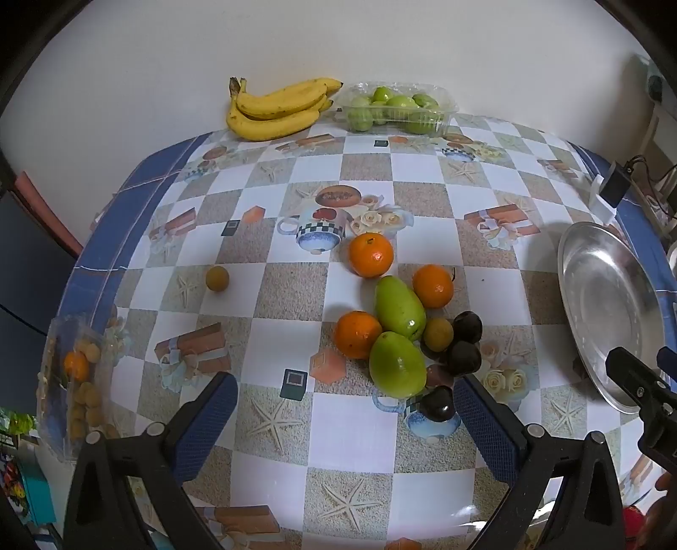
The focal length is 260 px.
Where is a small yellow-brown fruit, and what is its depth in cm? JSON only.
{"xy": [438, 334], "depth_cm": 18.7}
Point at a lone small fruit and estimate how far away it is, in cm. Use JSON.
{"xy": [217, 278], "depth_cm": 23.6}
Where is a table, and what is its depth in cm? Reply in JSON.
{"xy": [356, 427], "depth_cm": 18.1}
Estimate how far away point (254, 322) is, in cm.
23.0
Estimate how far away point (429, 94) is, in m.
0.350
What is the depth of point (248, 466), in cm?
17.1
